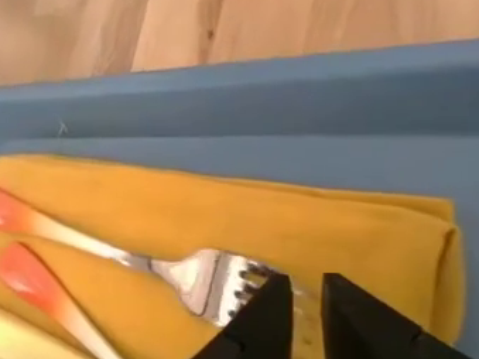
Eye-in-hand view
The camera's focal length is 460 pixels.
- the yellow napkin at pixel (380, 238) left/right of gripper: Right
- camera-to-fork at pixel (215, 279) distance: 16 cm
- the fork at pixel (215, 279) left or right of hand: Left
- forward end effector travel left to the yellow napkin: 2 cm
